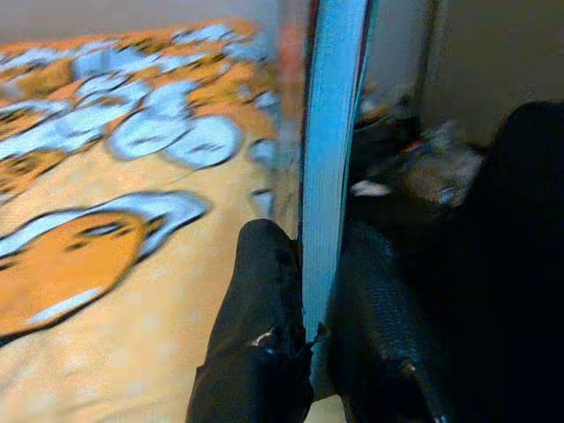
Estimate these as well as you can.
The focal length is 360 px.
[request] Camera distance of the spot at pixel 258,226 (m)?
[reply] 0.083 meters
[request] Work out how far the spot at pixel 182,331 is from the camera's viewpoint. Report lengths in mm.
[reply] 251 millimeters
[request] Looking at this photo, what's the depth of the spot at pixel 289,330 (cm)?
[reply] 6.0 centimeters
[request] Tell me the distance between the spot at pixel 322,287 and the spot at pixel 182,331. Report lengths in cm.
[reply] 20.8 centimeters
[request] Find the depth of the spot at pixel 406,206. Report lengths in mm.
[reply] 882 millimeters
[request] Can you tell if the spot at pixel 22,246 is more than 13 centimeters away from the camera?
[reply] yes
